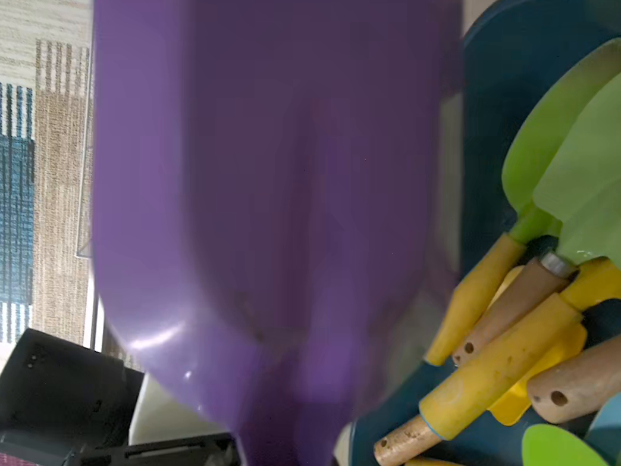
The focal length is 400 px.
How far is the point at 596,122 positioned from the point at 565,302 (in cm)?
8.9

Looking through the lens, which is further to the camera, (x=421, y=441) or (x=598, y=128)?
(x=421, y=441)

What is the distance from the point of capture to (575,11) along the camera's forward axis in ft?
0.664

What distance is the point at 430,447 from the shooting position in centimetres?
34.5

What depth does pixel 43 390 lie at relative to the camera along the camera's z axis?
0.645 ft

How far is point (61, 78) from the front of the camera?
561 mm

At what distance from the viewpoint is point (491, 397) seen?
9.73 inches

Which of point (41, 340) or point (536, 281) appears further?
point (536, 281)

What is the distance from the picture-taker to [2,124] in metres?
0.556

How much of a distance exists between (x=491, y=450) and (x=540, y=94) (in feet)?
0.745

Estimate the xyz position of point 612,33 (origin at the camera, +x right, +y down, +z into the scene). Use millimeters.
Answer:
(149, -92, 220)

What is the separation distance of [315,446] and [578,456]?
192mm

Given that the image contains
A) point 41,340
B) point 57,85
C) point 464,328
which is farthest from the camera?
point 57,85

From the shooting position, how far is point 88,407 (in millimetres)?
204

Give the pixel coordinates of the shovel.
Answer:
(271, 136)

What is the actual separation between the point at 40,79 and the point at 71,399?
0.534 m

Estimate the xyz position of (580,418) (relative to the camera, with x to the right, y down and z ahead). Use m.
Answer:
(0.141, 0.092, 0.226)

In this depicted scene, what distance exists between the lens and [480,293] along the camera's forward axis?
0.960 ft
